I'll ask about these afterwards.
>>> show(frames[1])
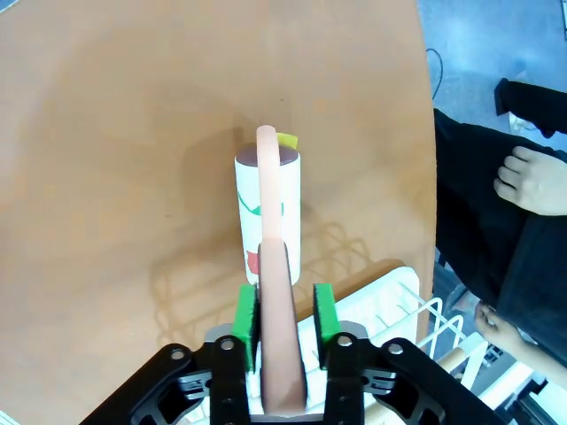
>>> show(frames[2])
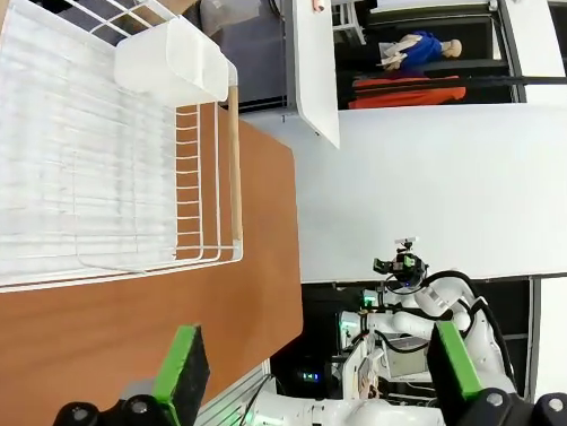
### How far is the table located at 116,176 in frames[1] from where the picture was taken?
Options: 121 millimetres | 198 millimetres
198 millimetres

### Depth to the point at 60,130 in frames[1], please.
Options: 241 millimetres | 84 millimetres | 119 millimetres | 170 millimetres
170 millimetres

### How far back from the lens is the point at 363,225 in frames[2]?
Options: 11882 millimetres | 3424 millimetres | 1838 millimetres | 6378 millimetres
1838 millimetres

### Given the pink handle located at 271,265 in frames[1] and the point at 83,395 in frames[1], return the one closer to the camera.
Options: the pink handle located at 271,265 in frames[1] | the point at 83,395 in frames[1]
the pink handle located at 271,265 in frames[1]

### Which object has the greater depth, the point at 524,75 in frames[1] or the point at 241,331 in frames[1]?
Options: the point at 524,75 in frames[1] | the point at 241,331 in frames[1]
the point at 524,75 in frames[1]

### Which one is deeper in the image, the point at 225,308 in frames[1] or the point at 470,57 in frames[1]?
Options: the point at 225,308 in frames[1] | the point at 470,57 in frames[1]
the point at 470,57 in frames[1]

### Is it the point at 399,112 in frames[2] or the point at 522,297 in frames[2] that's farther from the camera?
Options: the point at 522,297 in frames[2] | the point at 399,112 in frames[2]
the point at 522,297 in frames[2]

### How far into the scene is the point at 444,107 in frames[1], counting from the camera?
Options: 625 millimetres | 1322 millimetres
1322 millimetres

